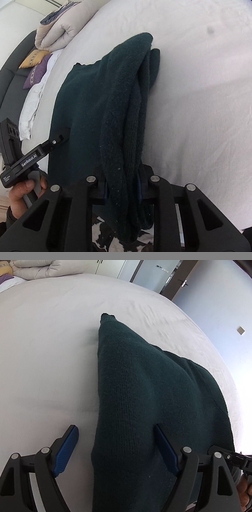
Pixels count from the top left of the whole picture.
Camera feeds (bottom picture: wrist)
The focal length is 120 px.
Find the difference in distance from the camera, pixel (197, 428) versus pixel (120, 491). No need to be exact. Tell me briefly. 0.06 meters behind.
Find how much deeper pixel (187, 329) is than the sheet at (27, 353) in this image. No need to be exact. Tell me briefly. Just about 0.37 meters.
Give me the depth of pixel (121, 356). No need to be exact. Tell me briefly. About 0.11 meters from the camera.
